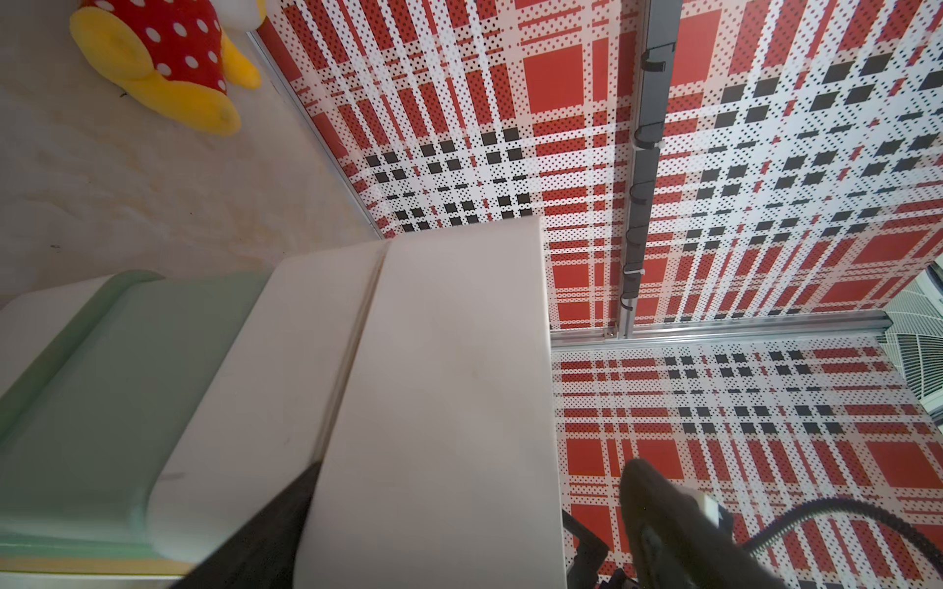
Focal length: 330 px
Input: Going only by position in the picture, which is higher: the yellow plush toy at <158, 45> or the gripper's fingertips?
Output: the yellow plush toy at <158, 45>
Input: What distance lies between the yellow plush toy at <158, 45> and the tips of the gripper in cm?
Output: 35.9
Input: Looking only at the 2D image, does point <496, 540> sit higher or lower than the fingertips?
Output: lower
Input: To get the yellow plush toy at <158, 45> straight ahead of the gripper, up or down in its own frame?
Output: up
